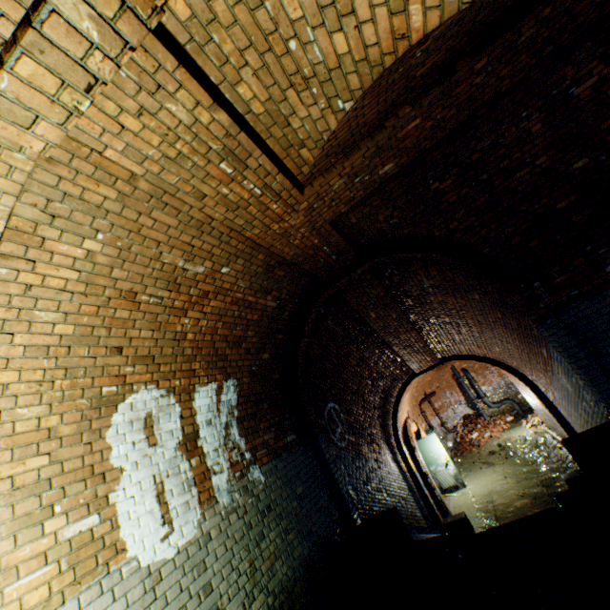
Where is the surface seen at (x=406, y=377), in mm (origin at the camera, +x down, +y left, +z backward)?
(2361, -3287, -9875)

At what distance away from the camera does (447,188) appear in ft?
14.5

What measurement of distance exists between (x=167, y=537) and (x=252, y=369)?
2.48 meters

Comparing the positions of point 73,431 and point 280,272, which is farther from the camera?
point 280,272

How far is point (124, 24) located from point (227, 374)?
12.5ft

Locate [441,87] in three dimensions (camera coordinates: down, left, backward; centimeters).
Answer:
(-215, -135, -301)

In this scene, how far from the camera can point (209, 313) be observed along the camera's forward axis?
4.00 metres

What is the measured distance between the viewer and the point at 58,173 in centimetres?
211

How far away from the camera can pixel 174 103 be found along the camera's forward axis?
2.04 metres

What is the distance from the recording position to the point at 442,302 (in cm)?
715

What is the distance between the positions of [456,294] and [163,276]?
5.95m

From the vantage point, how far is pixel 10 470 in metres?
2.17

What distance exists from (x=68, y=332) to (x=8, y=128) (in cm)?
156

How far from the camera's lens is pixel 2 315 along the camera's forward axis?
218 cm

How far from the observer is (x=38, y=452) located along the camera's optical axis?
2.33m

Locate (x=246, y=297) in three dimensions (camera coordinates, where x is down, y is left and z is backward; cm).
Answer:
(-11, 88, -455)

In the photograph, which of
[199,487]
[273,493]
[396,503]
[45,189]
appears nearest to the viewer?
[45,189]

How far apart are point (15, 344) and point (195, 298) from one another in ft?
5.61

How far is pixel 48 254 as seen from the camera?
2314 millimetres

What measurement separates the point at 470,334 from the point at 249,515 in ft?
22.7

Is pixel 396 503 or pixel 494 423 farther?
pixel 494 423

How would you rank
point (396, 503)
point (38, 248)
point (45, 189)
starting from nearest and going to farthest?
point (45, 189), point (38, 248), point (396, 503)

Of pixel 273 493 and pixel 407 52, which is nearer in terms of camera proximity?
pixel 407 52
